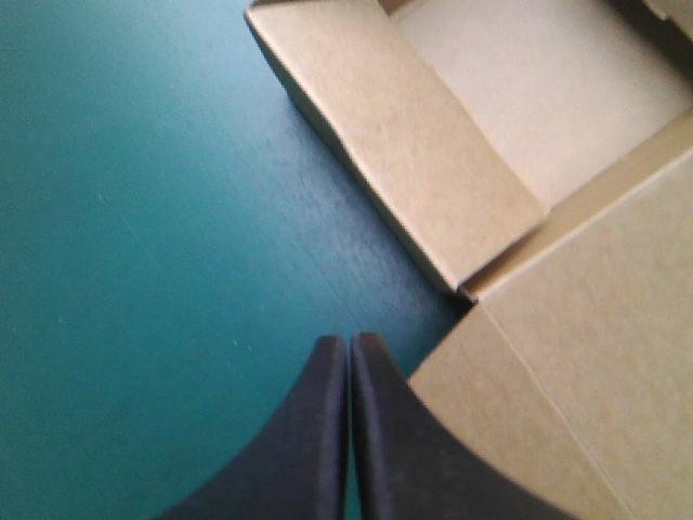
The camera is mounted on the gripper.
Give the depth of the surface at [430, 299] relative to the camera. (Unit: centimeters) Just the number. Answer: 33.3
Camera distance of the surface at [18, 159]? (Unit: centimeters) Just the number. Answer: 35.7
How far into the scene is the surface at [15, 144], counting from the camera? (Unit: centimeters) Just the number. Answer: 35.9
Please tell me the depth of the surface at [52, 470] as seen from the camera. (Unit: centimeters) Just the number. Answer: 33.1
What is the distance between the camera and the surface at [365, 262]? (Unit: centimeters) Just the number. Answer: 33.9
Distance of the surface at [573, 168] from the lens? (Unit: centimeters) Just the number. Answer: 33.3
